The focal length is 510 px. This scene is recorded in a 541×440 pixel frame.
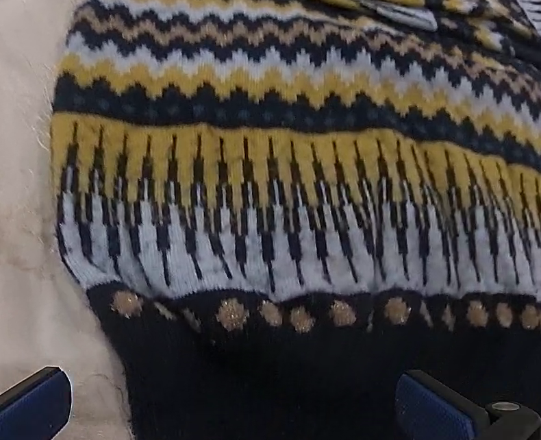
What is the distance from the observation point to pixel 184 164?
228mm

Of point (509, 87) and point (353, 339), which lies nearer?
point (353, 339)

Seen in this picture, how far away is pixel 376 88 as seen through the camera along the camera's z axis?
0.280m

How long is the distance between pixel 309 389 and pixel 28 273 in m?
0.121

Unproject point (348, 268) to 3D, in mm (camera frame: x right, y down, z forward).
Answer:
(34, 21, 221)

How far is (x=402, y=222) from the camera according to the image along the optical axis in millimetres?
240

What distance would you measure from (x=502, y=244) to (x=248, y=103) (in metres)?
0.148

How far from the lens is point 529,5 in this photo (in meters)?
0.426

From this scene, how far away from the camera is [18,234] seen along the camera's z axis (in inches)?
7.55

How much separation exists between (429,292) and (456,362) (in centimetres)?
3.6

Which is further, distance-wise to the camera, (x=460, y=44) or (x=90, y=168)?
(x=460, y=44)

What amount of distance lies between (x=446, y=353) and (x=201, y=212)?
0.415 ft

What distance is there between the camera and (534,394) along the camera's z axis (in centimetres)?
21.9

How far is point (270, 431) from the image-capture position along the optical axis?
0.183 metres

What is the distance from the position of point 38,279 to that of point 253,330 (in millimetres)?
88

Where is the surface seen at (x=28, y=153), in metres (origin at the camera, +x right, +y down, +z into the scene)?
(-0.109, -0.032, 0.212)

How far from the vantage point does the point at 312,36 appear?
0.278m

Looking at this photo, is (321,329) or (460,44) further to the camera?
(460,44)

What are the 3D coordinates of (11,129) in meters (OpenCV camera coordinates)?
(-0.121, -0.045, 0.215)

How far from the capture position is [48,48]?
0.804 feet

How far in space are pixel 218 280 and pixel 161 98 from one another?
9.9 centimetres
